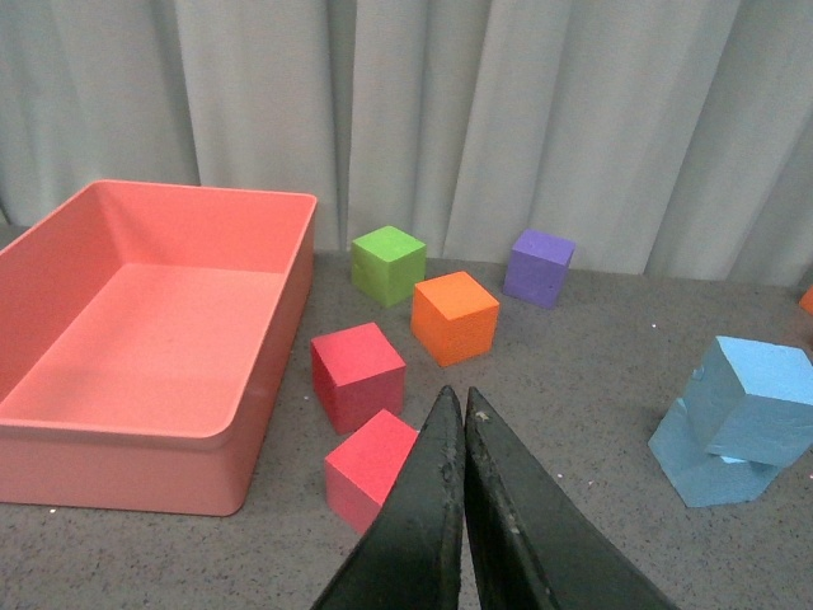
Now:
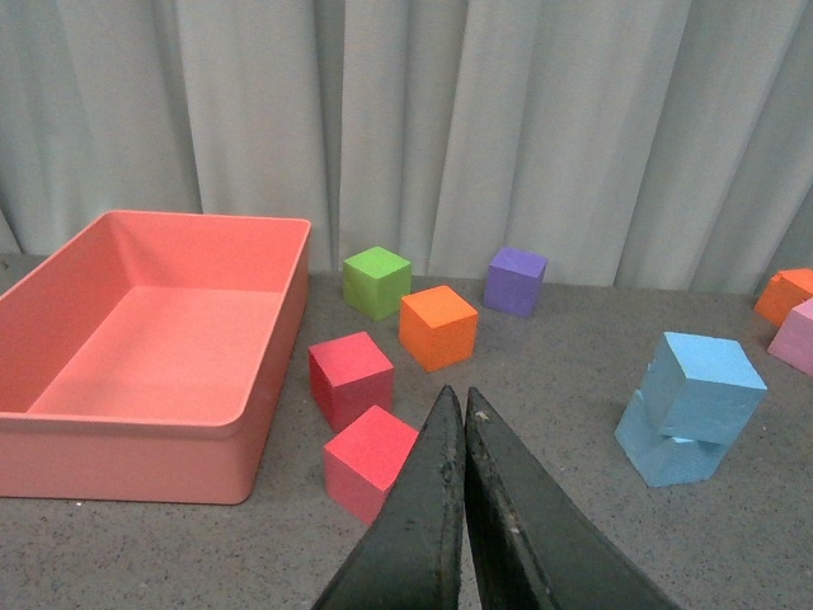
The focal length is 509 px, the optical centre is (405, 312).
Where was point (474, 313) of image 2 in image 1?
[494, 304]
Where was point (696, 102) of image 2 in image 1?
[754, 71]
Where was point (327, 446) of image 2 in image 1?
[328, 457]
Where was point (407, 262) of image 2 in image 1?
[421, 244]
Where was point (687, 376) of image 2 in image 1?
[747, 391]
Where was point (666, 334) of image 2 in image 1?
[718, 339]
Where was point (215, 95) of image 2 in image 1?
[213, 53]
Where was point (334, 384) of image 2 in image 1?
[339, 383]
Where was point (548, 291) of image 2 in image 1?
[572, 279]
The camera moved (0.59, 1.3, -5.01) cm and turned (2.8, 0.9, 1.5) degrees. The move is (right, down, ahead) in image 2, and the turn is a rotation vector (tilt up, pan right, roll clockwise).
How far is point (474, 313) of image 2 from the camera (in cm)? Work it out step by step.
In image 1: (494, 304)
Lens distortion: small
With the camera's turn undone = (494, 304) rotated by (-2.8, -0.9, -1.5) degrees = (486, 327)
Disparity in y = 327 − 313 = 14 px
Pixels from centre = 327 − 312 = 15 px
Depth = (focal length × move down − pixels from centre × move ahead) / disparity = (509 × 1.3 − 15 × (-5.01)) / 14 = (661.7 − (-75.15)) / 14 = 736.85 / 14 = 52.6 cm
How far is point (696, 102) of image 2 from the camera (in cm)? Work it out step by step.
In image 1: (754, 71)
Lens distortion: small
With the camera's turn undone = (754, 71) rotated by (-2.8, -0.9, -1.5) degrees = (729, 94)
Disparity in x = 729 − 696 = 33 px
Pixels from centre = 729 − 405 = 324 px
Depth = (focal length × move right − pixels from centre × move ahead) / disparity = (509 × 0.59 − 324 × (-5.01)) / 33 = (300.31 − (-1623.24)) / 33 = 1923.55 / 33 = 58.3 cm
